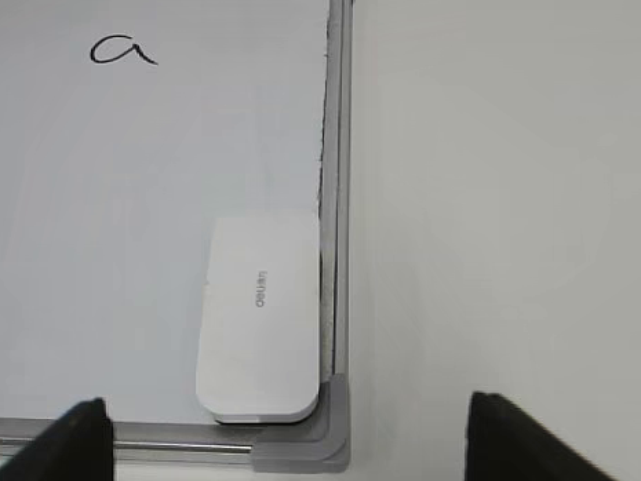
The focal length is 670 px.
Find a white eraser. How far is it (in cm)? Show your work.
Position in the image: (259, 324)
Edges: (203, 319), (319, 319)
Size in pixels = 319 - 203 = 116 px
Actual size ≈ 6.1 cm
Depth = focal length * actual size / size in pixels = 670 * 6.1 / 116 = 35.2 cm
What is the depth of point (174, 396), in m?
0.360
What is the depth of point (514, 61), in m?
0.504
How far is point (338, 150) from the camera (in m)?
0.458
